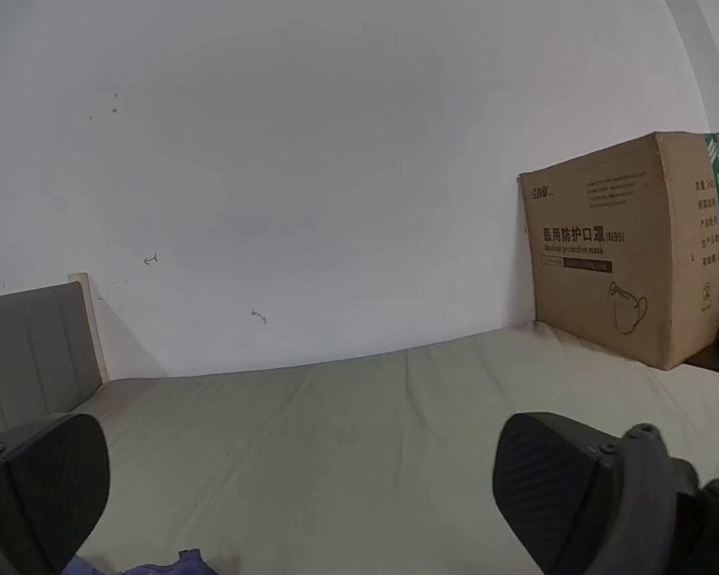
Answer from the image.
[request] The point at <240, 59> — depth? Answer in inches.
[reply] Looks like 38.8 inches.
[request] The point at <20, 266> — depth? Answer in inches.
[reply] Looks like 38.0 inches.
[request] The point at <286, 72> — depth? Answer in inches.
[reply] Looks like 39.8 inches.
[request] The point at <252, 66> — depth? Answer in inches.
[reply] Looks like 39.2 inches.
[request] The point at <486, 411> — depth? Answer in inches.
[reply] Looks like 26.8 inches.
